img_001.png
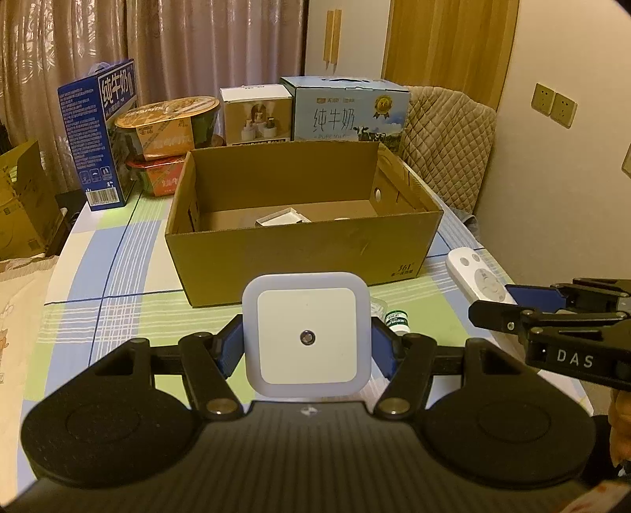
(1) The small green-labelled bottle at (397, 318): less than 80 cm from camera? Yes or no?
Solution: yes
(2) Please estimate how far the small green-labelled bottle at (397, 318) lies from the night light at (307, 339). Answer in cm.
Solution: 24.2 cm
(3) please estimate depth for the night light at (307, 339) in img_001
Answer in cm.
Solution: 13.6 cm
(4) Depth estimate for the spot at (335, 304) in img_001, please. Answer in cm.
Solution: 13.8 cm
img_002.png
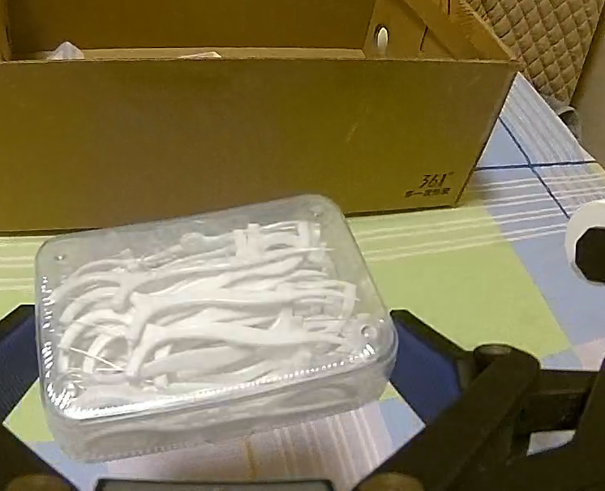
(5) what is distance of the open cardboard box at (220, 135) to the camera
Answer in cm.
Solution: 32.8 cm
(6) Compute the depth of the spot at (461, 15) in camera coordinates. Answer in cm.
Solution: 39.8 cm
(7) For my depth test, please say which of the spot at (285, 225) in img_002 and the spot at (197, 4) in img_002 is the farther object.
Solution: the spot at (197, 4) in img_002
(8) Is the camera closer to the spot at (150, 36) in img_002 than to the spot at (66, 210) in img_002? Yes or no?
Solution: no
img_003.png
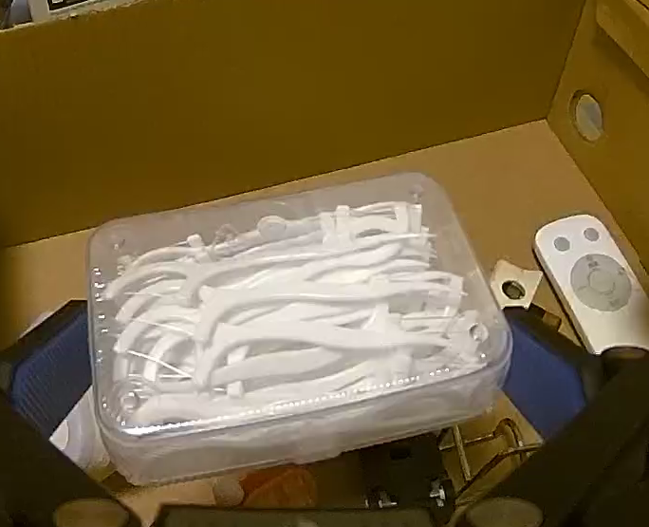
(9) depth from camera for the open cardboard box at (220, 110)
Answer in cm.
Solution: 30.3 cm
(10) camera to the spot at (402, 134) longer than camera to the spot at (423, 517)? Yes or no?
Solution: yes
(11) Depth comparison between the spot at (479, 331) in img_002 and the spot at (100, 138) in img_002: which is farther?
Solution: the spot at (479, 331) in img_002
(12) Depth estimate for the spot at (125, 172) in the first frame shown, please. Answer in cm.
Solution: 51.9 cm
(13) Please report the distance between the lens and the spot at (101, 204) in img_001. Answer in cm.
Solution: 50.1 cm
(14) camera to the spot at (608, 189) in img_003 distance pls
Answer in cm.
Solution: 35.6 cm
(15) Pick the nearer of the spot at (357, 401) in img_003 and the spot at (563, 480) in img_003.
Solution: the spot at (563, 480) in img_003
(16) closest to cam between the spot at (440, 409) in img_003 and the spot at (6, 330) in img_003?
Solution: the spot at (440, 409) in img_003
